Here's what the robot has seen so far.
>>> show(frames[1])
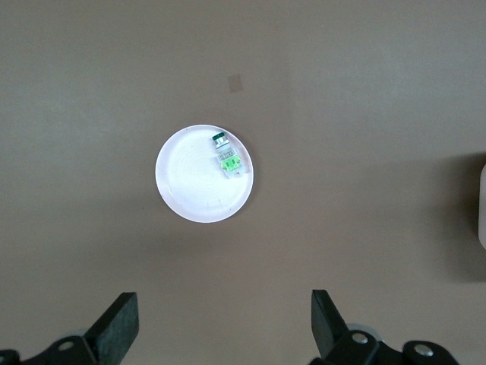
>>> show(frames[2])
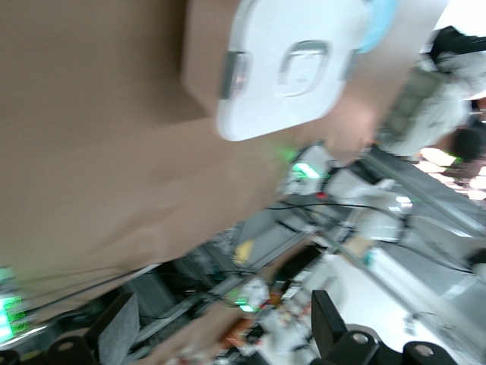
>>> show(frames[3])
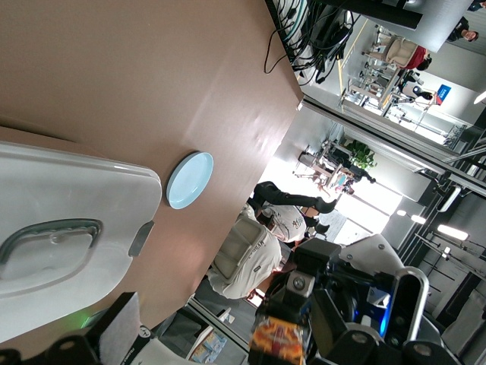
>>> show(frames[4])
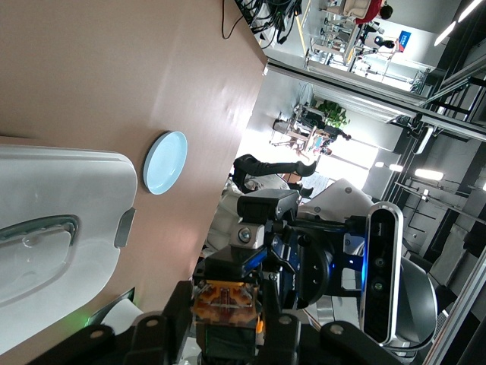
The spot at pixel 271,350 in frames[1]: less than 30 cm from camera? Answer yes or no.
no

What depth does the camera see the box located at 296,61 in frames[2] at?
47.7 cm

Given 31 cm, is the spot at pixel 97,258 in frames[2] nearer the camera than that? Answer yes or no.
no

